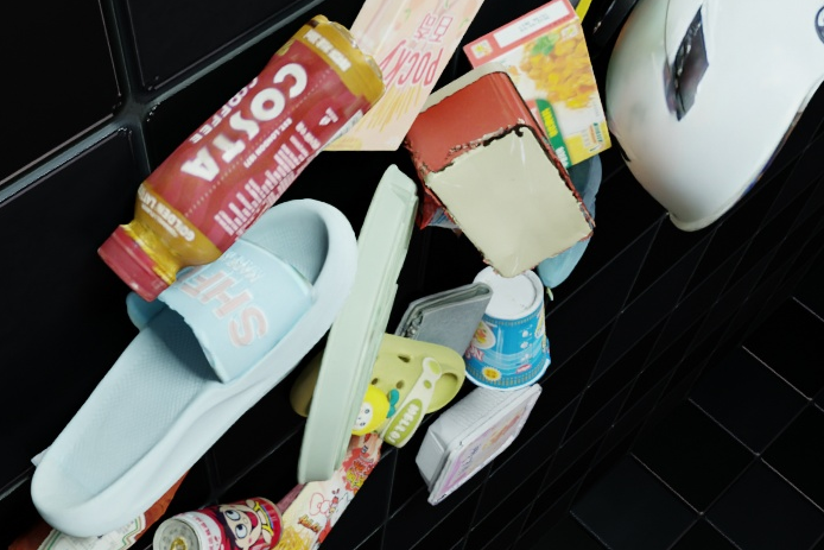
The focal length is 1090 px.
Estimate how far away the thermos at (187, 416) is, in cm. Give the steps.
Opposite edges: (83, 535), (300, 324)
Physical size across the view ~ 20.0 cm
Size in the image = sqrt((300 - 83)**2 + (535 - 324)**2) = 303 px
Depth = focal length * physical size / size in the image = 1090 * 20.0 / 303 = 71.9 cm
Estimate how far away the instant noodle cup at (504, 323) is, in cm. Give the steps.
Opposite edges: (491, 267), (491, 389)
Physical size across the view ~ 12.3 cm
Size in the image = 389 - 267 = 122 px
Depth = focal length * physical size / size in the image = 1090 * 12.3 / 122 = 109.9 cm
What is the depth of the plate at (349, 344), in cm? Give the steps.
Opposite edges: (407, 175), (309, 483)
Physical size across the view ~ 22.5 cm
Size in the image = sqrt((407 - 309)**2 + (483 - 175)**2) = 323 px
Depth = focal length * physical size / size in the image = 1090 * 22.5 / 323 = 75.9 cm
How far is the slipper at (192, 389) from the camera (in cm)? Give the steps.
Opposite edges: (35, 508), (338, 210)
Physical size across the view ~ 24.8 cm
Size in the image = sqrt((338 - 35)**2 + (508 - 210)**2) = 425 px
Depth = focal length * physical size / size in the image = 1090 * 24.8 / 425 = 63.6 cm
